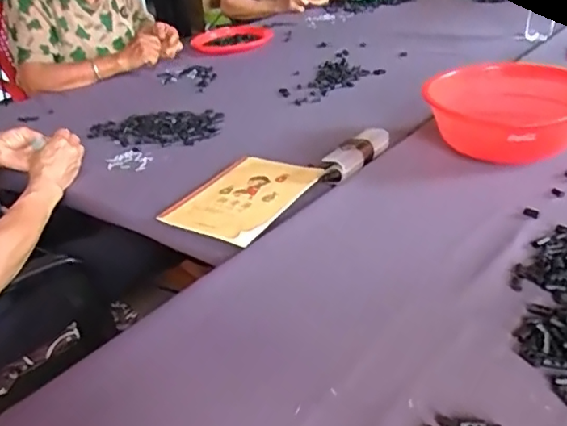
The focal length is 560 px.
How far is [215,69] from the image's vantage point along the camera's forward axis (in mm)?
1432

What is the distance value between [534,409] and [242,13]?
201.7cm

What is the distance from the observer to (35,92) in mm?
1424

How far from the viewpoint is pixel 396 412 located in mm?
443

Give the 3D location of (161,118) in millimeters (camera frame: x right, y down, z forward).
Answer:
(-250, -194, 1131)

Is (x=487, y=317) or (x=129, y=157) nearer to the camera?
(x=487, y=317)

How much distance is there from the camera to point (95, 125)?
3.668 ft

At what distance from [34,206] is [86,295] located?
6.23 inches

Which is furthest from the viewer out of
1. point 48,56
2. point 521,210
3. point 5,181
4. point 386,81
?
point 48,56

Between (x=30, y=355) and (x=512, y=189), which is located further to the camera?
(x=30, y=355)

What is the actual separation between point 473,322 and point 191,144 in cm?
63.4

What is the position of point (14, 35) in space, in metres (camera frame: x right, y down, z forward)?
(-0.677, -0.446, 1.386)

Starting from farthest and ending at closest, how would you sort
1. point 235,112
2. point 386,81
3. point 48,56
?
point 48,56, point 386,81, point 235,112

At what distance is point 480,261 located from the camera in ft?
1.99

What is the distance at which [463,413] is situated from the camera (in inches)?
17.21

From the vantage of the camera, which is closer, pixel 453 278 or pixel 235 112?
pixel 453 278

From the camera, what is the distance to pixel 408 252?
25.11 inches

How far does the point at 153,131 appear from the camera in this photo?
1084 mm

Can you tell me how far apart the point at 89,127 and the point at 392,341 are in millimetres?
825

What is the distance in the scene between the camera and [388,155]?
86.2 cm

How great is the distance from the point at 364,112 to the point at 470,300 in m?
0.65

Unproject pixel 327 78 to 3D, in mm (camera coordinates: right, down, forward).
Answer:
(101, -309, 1283)

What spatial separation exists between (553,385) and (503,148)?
0.45m
